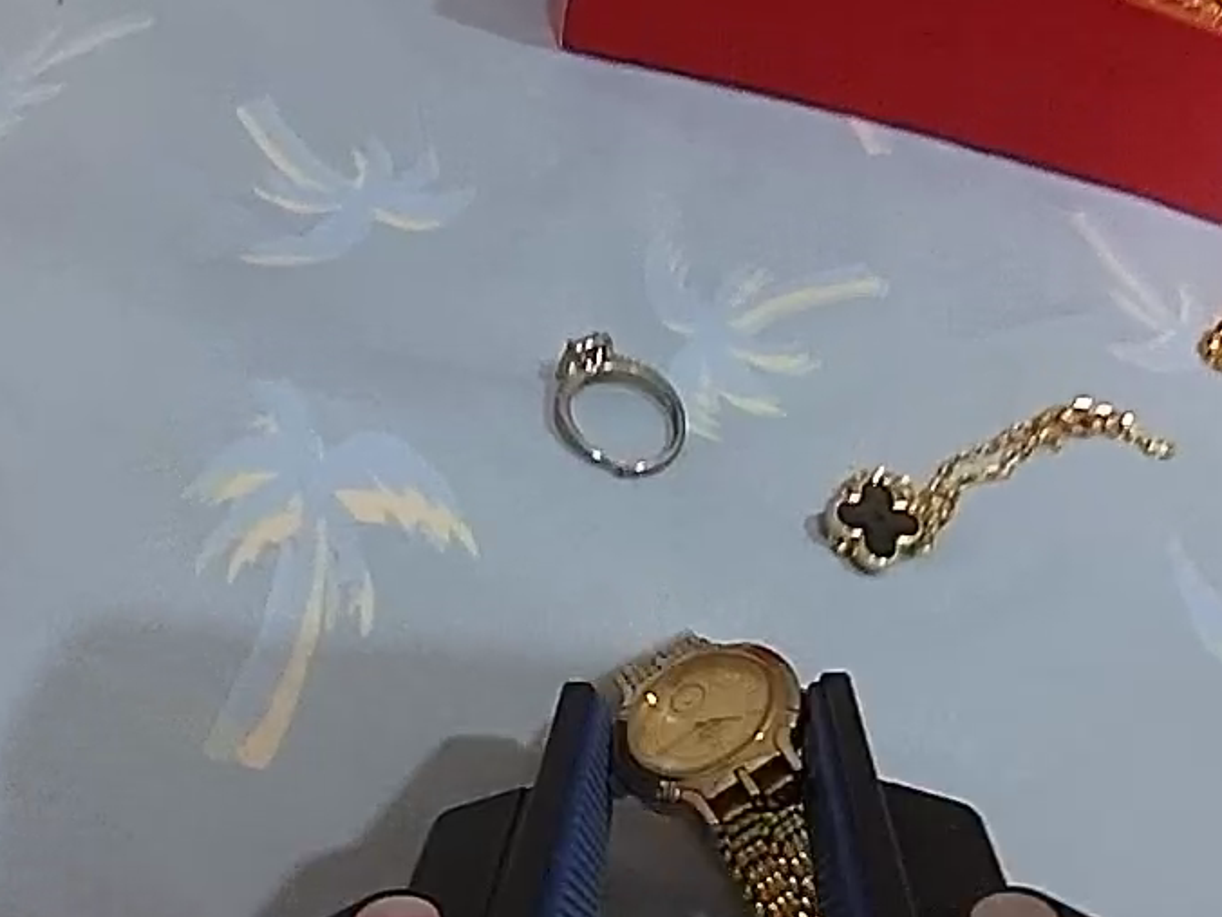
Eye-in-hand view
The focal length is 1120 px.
To reach the stone, the red box at (x=987, y=73) would have to move horizontally in the image, toward the left.
Vertical direction in the photo, the red box at (x=987, y=73) to the stone: down.
